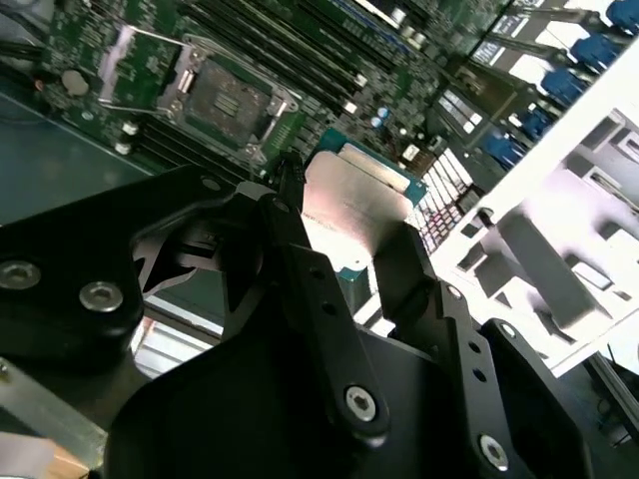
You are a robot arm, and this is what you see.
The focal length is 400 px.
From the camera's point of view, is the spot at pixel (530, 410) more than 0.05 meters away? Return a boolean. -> true
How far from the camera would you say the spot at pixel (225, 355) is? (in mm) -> Roughly 70 millimeters.
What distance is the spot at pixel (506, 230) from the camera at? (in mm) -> About 401 millimeters from the camera.
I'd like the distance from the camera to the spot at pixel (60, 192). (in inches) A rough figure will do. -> Roughly 11 inches.
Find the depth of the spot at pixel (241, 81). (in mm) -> Somewhere near 320 millimeters.
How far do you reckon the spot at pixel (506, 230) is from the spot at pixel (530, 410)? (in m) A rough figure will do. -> It comes to 0.34 meters.
